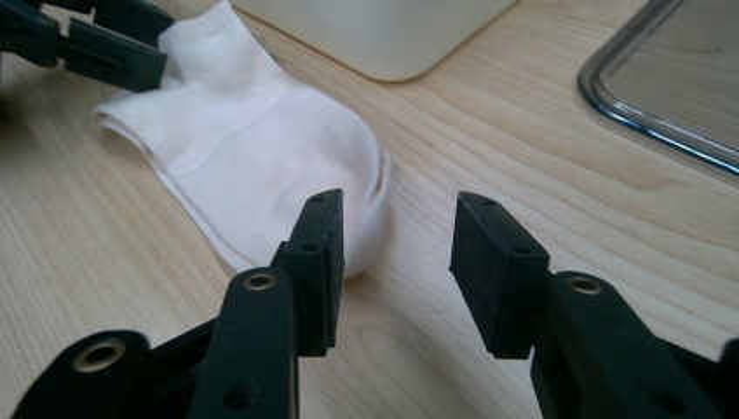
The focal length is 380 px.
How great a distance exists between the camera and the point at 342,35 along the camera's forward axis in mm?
193

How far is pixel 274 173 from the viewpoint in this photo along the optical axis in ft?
0.552

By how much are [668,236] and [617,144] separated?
0.153 ft

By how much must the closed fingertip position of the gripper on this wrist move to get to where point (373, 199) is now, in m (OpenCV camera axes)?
(-0.007, -0.010, 0.019)

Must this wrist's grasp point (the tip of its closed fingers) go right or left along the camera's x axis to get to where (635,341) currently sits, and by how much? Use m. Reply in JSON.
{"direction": "right", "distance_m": 0.031}

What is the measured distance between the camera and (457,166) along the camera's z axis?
0.168 metres

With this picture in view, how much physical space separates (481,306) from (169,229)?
0.140 metres

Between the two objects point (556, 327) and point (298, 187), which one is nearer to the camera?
point (556, 327)

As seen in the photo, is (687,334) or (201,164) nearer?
(687,334)

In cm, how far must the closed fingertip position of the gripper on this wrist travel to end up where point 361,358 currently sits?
4.8

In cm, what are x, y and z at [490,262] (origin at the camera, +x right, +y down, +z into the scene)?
(2.6, 1.1, 8.0)

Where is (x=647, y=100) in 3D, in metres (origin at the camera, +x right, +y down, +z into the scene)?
(0.131, -0.051, 0.177)

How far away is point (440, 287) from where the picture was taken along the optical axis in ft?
0.453

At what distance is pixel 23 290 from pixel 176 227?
0.215 feet

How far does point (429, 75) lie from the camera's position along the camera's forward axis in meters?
0.204

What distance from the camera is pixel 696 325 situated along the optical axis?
12.2cm

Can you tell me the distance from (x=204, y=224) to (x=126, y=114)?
0.074 m

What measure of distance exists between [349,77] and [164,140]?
0.330 ft

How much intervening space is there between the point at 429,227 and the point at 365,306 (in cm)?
4.1

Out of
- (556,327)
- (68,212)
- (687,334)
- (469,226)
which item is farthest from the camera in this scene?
(68,212)

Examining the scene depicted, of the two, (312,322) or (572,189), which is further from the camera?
(572,189)

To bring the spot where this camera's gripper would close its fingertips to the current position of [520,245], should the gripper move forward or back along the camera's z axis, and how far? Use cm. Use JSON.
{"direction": "back", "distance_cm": 3.7}

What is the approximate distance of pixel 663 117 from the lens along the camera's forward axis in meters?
0.170

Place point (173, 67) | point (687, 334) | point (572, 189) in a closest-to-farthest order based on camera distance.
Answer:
point (687, 334)
point (572, 189)
point (173, 67)

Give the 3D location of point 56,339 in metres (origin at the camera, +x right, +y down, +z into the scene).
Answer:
(-0.119, 0.050, 0.143)

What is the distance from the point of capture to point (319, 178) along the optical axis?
15.4 centimetres

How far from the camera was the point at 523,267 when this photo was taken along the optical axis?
0.072 meters
